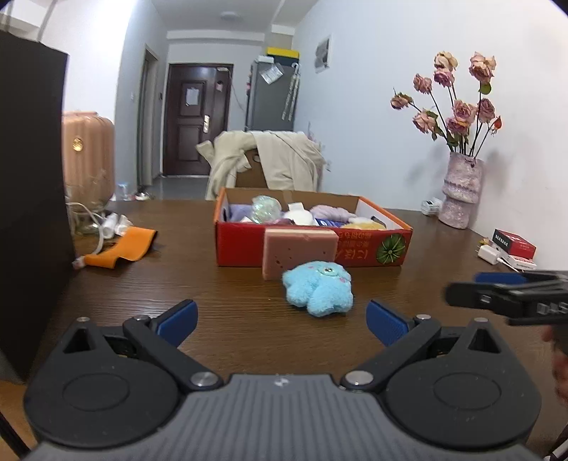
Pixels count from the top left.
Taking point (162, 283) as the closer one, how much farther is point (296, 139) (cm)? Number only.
87
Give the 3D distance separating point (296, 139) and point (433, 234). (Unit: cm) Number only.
80
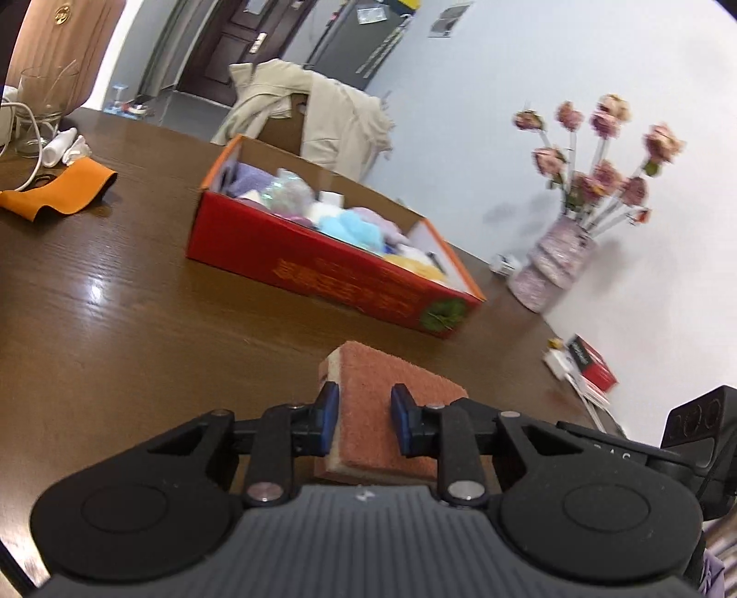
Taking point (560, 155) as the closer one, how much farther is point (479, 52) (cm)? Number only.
67
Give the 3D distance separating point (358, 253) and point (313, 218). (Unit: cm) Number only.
11
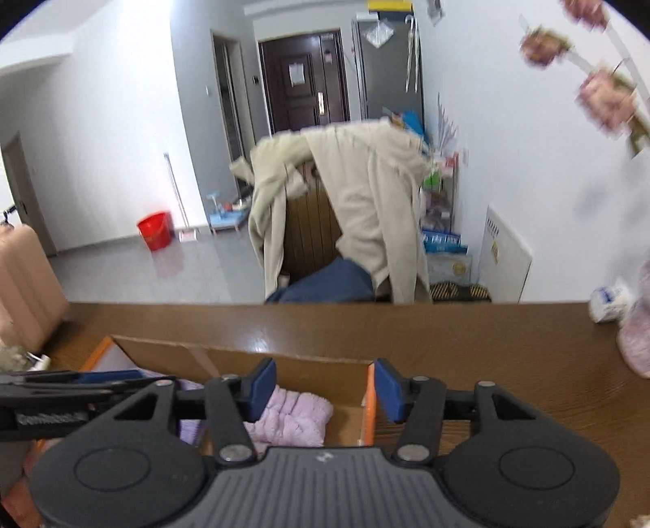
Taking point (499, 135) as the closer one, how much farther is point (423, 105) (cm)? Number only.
125
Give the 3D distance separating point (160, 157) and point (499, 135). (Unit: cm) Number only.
259
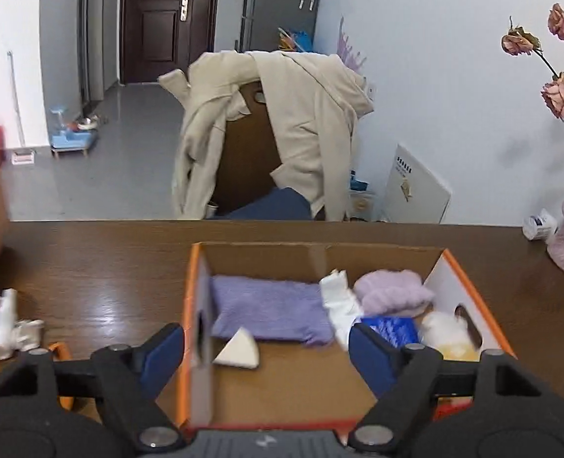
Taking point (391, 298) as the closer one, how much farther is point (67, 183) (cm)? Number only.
163
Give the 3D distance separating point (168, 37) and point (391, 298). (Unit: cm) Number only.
445
